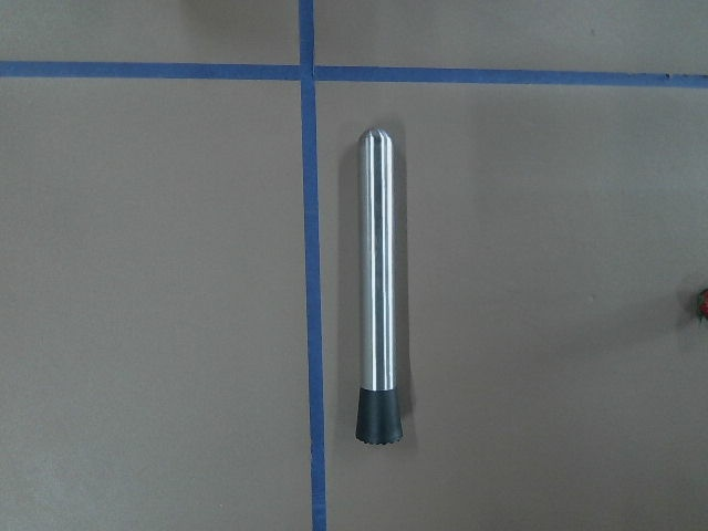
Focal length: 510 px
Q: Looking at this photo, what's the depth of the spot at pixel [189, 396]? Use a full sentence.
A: From the viewpoint of this photo, the spot at pixel [189, 396] is 34.8 cm away.
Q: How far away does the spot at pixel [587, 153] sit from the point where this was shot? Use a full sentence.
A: The spot at pixel [587, 153] appears at a camera distance of 37.4 cm.
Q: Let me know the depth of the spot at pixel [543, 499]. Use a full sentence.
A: The spot at pixel [543, 499] lies at roughly 38.5 cm from the camera.
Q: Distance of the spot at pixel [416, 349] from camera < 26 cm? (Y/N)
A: N
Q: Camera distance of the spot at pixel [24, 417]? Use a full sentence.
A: The camera depth at the spot at pixel [24, 417] is 33.5 cm.
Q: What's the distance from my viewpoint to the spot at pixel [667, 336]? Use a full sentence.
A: The z-distance from the camera to the spot at pixel [667, 336] is 39.0 cm.
